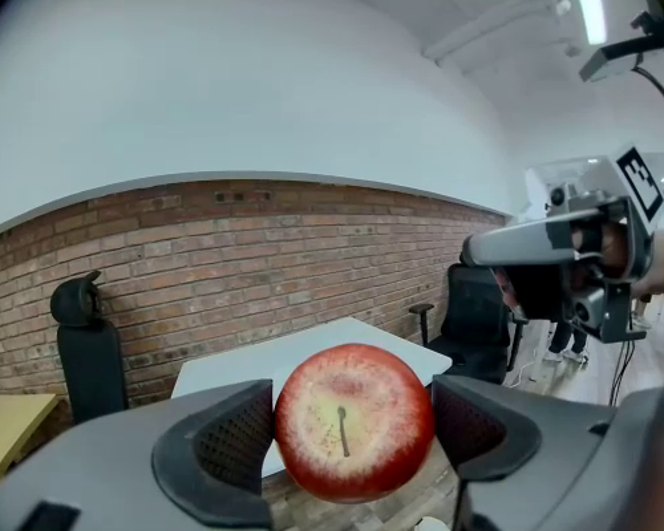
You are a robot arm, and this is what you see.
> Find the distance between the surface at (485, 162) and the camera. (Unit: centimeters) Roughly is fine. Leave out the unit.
159
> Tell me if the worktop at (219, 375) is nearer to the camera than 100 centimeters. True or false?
True
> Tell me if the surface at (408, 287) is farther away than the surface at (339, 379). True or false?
True
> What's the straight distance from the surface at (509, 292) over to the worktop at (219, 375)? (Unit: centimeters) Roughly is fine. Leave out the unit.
75
